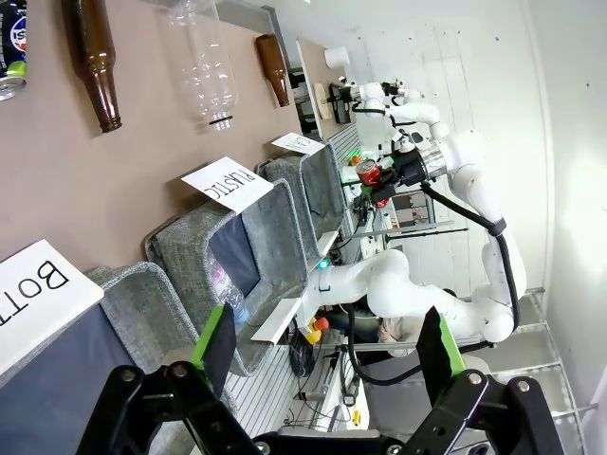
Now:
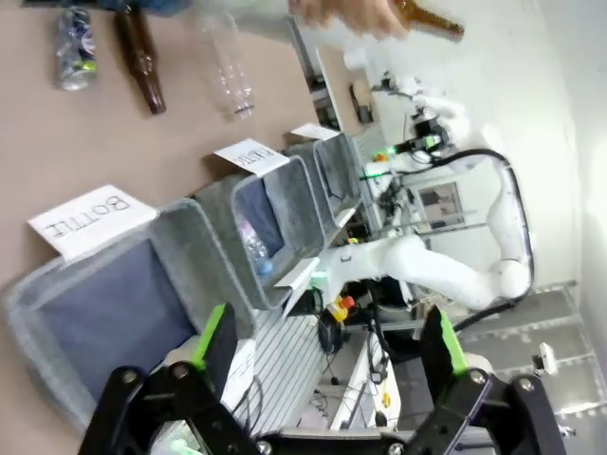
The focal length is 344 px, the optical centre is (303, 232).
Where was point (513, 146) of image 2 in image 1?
[490, 153]
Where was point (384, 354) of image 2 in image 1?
[356, 374]
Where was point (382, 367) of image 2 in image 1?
[354, 387]
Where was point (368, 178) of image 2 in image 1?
[344, 185]
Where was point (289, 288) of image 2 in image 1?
[270, 344]
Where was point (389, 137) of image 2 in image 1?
[365, 138]
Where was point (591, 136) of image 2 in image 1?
[571, 149]
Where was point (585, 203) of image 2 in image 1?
[559, 214]
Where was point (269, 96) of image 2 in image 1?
[249, 99]
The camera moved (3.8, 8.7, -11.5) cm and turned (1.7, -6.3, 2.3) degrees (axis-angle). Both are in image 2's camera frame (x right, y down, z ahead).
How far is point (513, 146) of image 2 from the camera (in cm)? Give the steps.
In image 1: (490, 153)
Lens distortion: too large to triangulate
Estimated depth ≈ 296.5 cm
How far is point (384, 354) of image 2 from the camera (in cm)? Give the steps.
In image 1: (356, 374)
Lens distortion: too large to triangulate
Estimated depth ≈ 143.4 cm
